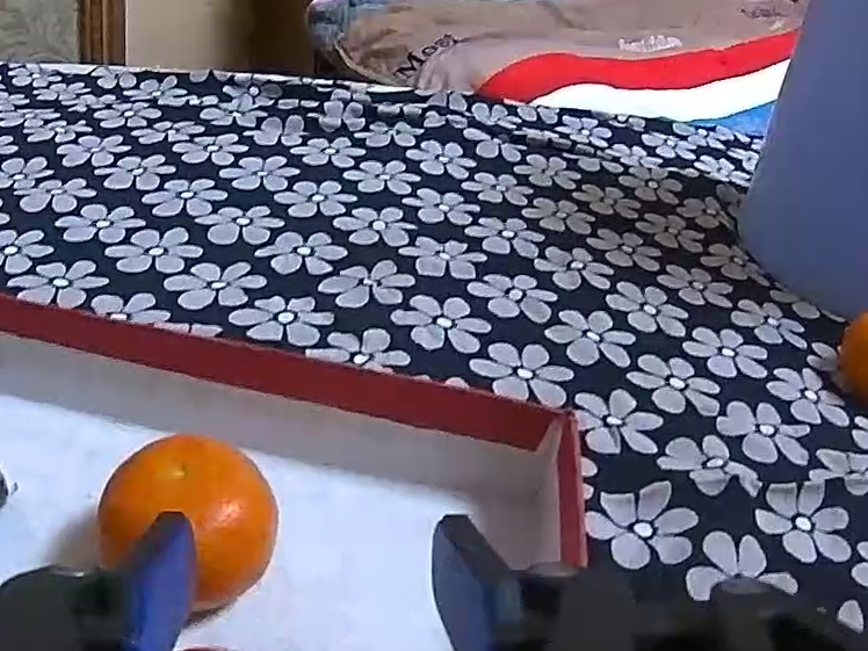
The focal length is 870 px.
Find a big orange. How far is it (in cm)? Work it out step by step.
Location: (200, 478)
Edges: (113, 475), (269, 557)
Size in pixels = sqrt((269 - 113)^2 + (557 - 475)^2) = 176 px
True size ≈ 4.2 cm
Distance from the camera = focal length * true size / size in pixels = 870 * 4.2 / 176 = 20.8 cm
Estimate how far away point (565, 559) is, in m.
0.196
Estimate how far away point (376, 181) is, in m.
0.436
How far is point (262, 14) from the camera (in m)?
1.200
